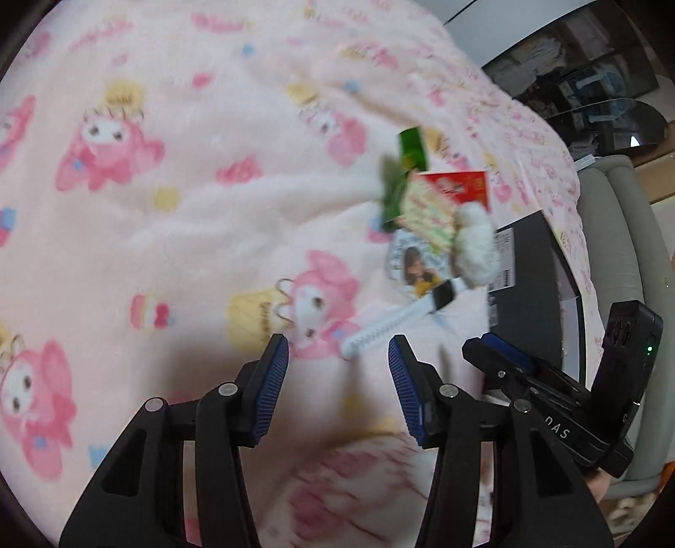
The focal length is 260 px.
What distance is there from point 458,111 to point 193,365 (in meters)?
0.56

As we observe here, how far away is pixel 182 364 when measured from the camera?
0.389 feet

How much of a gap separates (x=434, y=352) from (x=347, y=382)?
0.09 meters

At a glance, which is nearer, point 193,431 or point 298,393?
point 193,431

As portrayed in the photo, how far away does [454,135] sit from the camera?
344mm

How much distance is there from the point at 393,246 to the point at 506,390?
149 mm

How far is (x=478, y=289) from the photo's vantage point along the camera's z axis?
0.28 meters

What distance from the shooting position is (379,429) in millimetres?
166

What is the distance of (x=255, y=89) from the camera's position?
169 mm

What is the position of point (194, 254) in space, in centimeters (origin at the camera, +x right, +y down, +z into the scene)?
(-8.1, -1.2, 13.4)

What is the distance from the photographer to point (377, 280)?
200mm

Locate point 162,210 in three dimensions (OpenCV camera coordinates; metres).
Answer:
(-0.103, -0.039, 0.126)

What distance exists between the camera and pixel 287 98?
0.622 feet

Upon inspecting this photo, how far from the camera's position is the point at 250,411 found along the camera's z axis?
0.230 feet

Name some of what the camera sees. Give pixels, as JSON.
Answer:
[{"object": "grey padded headboard", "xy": [616, 236]}]

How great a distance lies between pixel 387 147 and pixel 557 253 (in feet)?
1.08

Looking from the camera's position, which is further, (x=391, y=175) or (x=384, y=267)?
(x=391, y=175)

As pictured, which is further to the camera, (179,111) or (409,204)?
(409,204)
